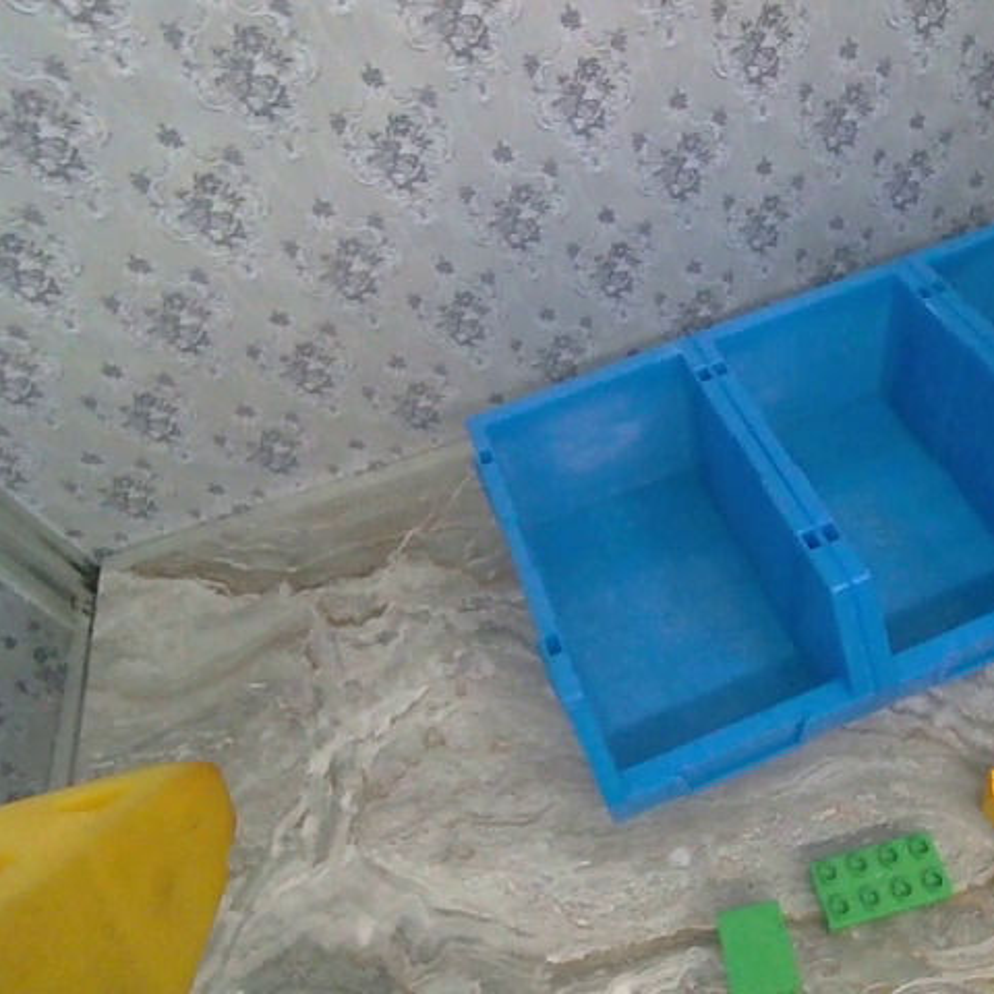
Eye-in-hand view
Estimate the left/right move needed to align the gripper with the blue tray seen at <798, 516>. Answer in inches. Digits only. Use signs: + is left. -3.5
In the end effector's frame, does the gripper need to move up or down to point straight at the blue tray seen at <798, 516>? down
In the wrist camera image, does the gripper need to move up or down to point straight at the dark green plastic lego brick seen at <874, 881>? down
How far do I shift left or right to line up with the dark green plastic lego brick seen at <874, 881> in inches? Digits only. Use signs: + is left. -4.8
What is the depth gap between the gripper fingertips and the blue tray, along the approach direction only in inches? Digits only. 12.3
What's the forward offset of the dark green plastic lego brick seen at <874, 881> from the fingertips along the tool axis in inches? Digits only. 8.4
